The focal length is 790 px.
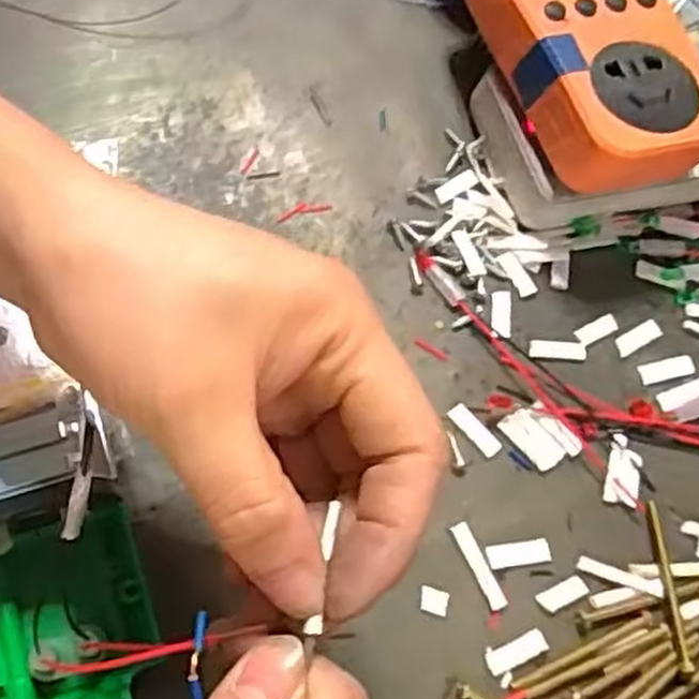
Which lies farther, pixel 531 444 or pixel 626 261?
pixel 626 261

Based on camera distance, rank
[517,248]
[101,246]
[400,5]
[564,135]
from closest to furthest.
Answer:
[101,246] < [564,135] < [517,248] < [400,5]

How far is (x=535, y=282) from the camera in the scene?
35.2 centimetres

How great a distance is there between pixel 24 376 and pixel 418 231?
0.175 meters

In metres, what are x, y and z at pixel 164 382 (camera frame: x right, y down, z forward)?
(-0.040, 0.007, 0.169)

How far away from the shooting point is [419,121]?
37.1 cm

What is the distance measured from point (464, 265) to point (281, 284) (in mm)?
179

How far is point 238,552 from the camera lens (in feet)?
0.576

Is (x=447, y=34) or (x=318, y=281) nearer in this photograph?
(x=318, y=281)

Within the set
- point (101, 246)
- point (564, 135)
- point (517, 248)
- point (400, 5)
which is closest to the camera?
point (101, 246)

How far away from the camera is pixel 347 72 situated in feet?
1.215

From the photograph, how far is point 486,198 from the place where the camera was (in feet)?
1.174

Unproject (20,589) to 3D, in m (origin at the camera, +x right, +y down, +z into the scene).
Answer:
(-0.112, 0.081, 0.265)

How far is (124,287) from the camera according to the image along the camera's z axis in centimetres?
16.9

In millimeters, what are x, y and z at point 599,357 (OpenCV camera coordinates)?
(99, 1, 350)

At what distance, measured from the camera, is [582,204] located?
0.344 meters

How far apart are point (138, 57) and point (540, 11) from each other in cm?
17.4

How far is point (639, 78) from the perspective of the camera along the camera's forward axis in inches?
12.50

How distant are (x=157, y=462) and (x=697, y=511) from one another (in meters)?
0.204

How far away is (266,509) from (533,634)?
168mm

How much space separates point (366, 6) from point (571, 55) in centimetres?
12.0

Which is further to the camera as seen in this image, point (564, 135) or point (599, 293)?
point (599, 293)

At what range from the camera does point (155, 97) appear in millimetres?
344
